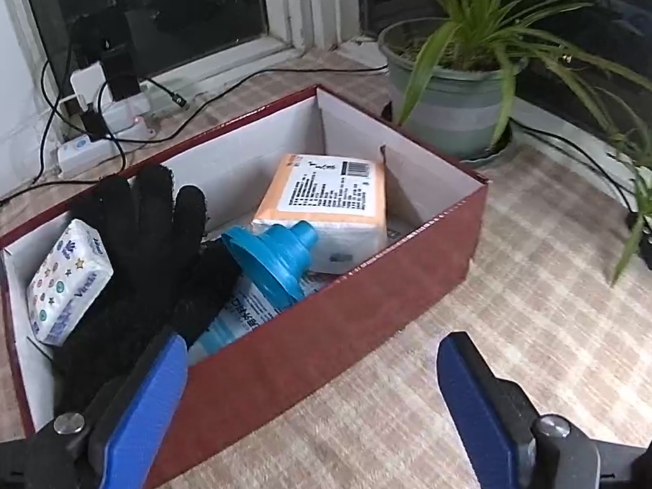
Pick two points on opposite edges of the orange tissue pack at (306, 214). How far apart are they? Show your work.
Actual span ≈ 8.4 cm
Edges: (254, 213), (386, 216)
Span in pixels = √((386 − 254)² + (216 − 213)²) = 132 px
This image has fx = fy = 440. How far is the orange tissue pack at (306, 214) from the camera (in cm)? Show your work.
Depth = focal length × actual span ÷ span in pixels = 440 × 8.4 ÷ 132 = 28.0 cm
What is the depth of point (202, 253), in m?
0.28
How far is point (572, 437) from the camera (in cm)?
6.6
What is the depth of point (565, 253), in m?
0.34
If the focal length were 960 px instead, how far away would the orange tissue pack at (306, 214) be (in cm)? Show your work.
Depth = focal length × actual span ÷ span in pixels = 960 × 8.4 ÷ 132 = 61.1 cm
